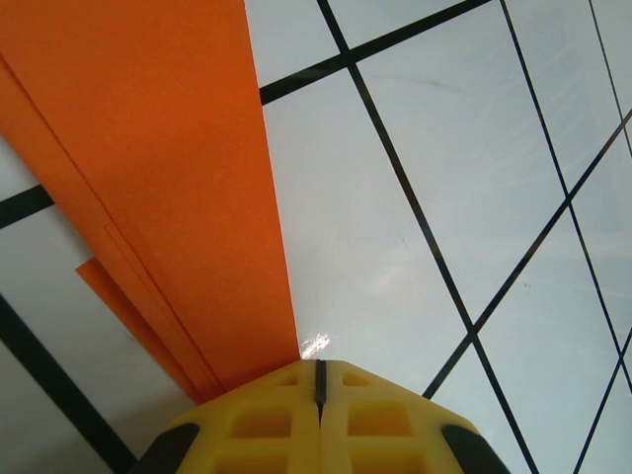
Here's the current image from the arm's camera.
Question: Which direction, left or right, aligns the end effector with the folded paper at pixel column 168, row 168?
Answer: left

